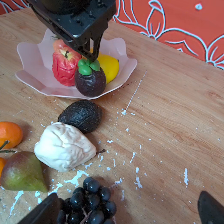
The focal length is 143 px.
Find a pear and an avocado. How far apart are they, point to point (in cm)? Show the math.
Pear: at (22, 173), depth ≈ 19.1 cm
Avocado: at (82, 116), depth ≈ 24.8 cm
Offset in the image plane ≈ 9.3 cm
Depth offset = 24.8 − 19.1 = 5.7 cm
Straight-line distance = √(offset in the image plane² + depth offset²) = √(9.3² + 5.7²) = 10.9 cm
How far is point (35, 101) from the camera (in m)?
0.316
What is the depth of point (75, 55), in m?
0.314
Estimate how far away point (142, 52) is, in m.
0.497
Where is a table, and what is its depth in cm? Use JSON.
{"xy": [217, 126], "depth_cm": 35.0}
